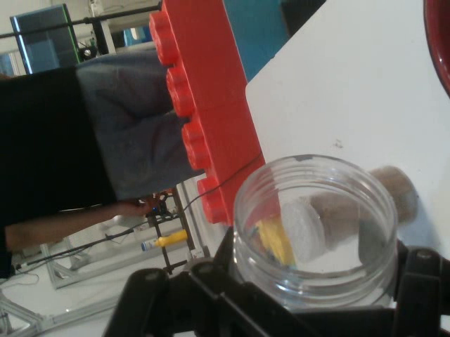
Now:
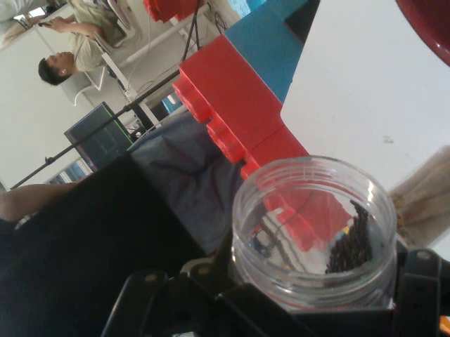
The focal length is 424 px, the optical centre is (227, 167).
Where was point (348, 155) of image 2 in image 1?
[293, 148]
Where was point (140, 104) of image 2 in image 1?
[102, 22]
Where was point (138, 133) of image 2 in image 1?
[87, 51]
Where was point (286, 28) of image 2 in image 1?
[280, 11]
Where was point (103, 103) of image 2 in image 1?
[63, 5]
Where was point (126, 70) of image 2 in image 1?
out of view
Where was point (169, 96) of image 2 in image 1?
[132, 29]
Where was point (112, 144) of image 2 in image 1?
[57, 50]
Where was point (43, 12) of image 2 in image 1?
out of view
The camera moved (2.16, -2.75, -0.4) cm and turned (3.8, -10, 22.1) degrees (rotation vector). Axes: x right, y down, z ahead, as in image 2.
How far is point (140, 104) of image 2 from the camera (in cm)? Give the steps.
Same point in image 1: (102, 22)
Lens distortion: small
Corrected for the turn = (102, 22) rotated by (-3.8, 10, -22.1) degrees = (142, 98)
Shift in y = 98 - 104 = -6 px, too small to triangulate
Depth ≈ 231.7 cm
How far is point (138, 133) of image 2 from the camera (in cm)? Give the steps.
Same point in image 1: (87, 51)
Lens distortion: small
Corrected for the turn = (87, 51) rotated by (-3.8, 10, -22.1) degrees = (139, 128)
Shift in y = 128 - 133 = -5 px, too small to triangulate
Depth ≈ 269.3 cm
